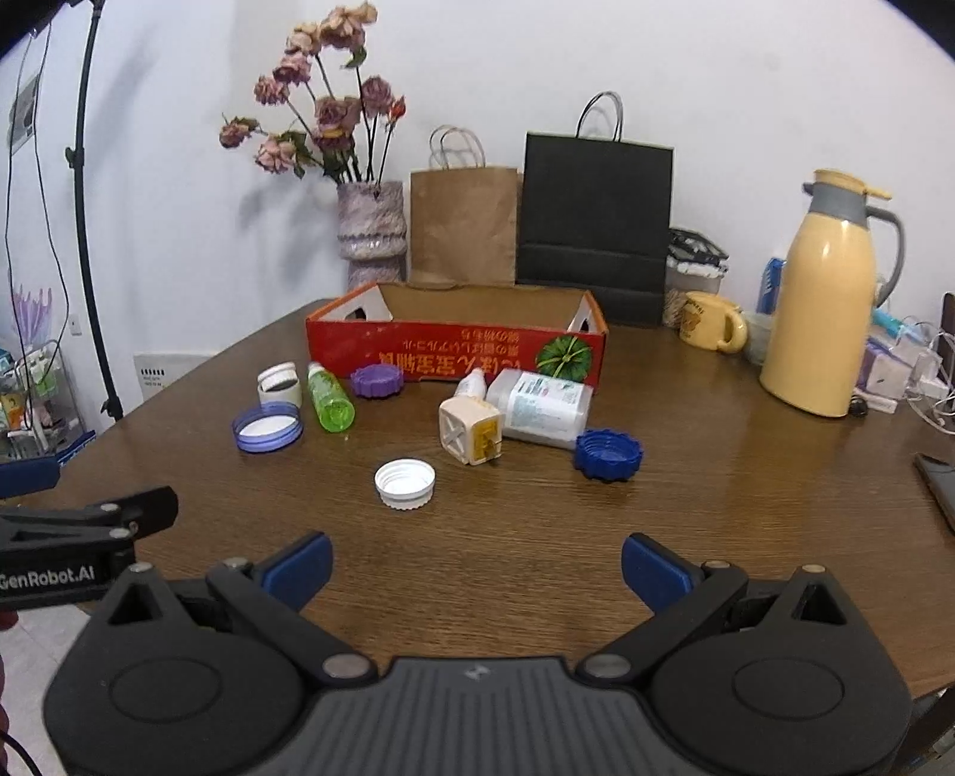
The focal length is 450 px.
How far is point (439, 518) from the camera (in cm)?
29.1
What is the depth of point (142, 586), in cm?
6.6
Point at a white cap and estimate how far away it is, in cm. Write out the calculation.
Location: (406, 482)
Opposite edges: (375, 484), (434, 484)
Span in the image = 434 - 375 = 59 px
True span ≈ 4.1 cm
Depth = focal length × true span / span in the image = 450 × 4.1 / 59 = 31.3 cm
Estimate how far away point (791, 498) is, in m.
0.305
